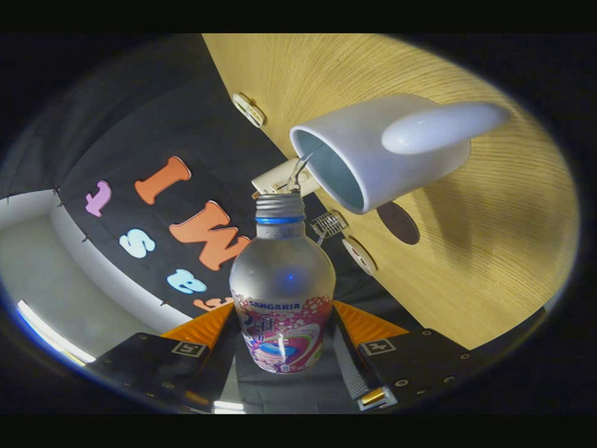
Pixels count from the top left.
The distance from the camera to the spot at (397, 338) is 7.0 centimetres.
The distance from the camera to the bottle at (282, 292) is 9.3 centimetres.
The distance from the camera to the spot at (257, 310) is 9.5 centimetres.
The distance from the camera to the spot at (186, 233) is 69.3 centimetres.
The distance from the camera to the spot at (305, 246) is 10.6 centimetres.
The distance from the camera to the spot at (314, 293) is 9.8 centimetres.
